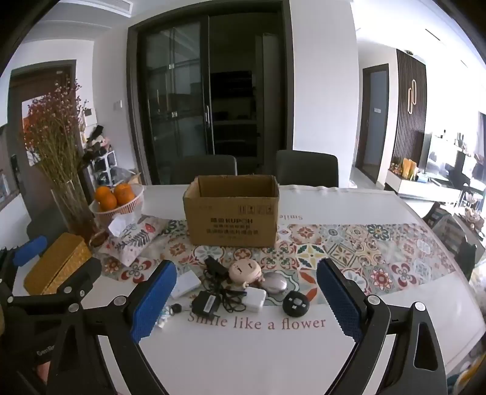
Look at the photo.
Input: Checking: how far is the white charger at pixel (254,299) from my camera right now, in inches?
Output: 13.1 inches
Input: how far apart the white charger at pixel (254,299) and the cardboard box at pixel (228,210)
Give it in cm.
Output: 20.9 centimetres
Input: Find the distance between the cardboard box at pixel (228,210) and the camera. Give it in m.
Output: 0.436 metres
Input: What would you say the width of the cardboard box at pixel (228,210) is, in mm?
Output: 226 millimetres
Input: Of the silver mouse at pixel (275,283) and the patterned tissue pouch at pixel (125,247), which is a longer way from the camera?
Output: the patterned tissue pouch
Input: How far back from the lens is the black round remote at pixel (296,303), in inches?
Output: 12.6 inches
